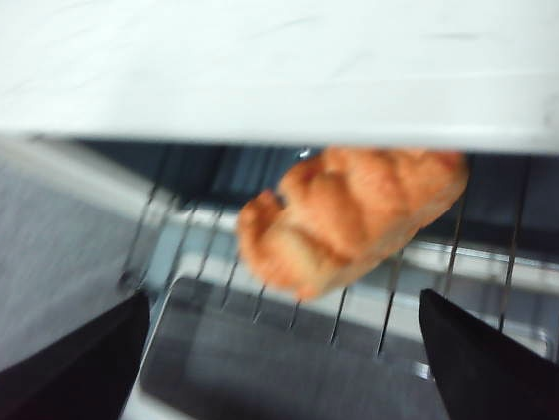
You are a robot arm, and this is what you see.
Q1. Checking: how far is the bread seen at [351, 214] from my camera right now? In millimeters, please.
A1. 180mm

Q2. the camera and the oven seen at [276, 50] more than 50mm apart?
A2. yep

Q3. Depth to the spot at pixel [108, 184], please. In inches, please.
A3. 11.6in

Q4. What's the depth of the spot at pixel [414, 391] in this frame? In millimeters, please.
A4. 257mm

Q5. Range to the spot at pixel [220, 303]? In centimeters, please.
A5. 34.6cm

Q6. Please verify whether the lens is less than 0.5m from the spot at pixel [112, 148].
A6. yep

